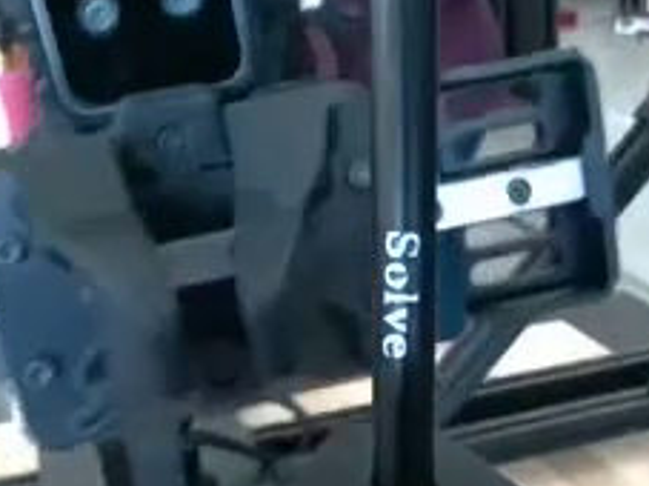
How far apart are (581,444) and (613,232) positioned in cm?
39.9

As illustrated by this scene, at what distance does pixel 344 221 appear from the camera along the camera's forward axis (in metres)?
0.18

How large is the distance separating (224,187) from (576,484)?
39.8 centimetres

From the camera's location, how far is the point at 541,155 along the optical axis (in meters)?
0.21

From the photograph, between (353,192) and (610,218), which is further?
(610,218)

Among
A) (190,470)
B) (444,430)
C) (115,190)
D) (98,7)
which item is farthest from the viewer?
(444,430)

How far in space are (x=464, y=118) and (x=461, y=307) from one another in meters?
0.04

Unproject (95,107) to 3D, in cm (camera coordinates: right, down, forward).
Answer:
(-4.9, -2.9, 20.1)

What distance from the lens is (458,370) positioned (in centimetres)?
52.9

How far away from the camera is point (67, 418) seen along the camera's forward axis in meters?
0.17

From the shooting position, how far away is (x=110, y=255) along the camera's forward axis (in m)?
0.15

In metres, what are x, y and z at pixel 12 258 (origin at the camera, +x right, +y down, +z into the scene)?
(-0.058, 0.003, 0.171)

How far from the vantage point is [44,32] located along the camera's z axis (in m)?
0.19

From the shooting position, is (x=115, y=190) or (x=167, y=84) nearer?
(x=115, y=190)

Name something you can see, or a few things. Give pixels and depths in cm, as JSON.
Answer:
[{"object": "thin dark brush", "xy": [395, 150], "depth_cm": 8.5}]

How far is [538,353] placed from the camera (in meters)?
0.67

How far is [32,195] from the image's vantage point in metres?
0.17
